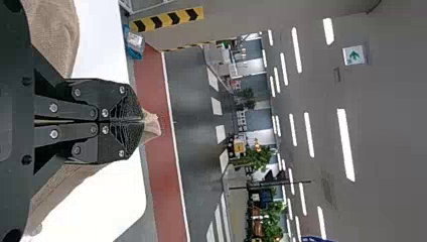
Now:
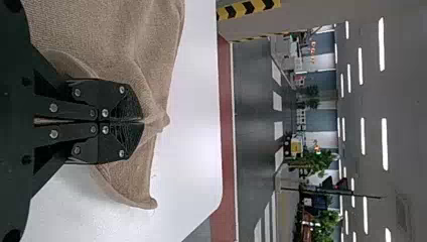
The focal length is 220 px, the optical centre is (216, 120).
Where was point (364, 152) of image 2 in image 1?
[295, 144]
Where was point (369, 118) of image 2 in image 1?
[295, 114]
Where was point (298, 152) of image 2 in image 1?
[241, 152]
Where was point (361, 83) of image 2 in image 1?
[286, 84]
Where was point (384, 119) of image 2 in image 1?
[306, 113]
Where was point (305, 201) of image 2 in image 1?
[253, 197]
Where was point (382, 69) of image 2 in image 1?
[300, 71]
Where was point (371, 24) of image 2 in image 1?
[287, 33]
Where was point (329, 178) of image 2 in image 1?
[270, 172]
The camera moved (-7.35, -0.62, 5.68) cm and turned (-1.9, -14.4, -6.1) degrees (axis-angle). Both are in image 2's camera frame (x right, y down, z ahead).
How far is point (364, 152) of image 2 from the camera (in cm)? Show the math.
Same point in image 1: (295, 144)
Lens distortion: small
With the camera's turn undone = (295, 144) rotated by (1.9, 14.4, 6.1) degrees = (361, 152)
Shift in x = 361 - 364 = -3 px, too small to triangulate
Depth by eye ~ 728.4 cm
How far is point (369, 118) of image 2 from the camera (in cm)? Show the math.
Same point in image 1: (295, 114)
Lens distortion: small
With the camera's turn undone = (295, 114) rotated by (1.9, 14.4, 6.1) degrees = (366, 118)
Shift in x = 366 - 369 = -3 px, too small to triangulate
Depth by eye ~ 662.7 cm
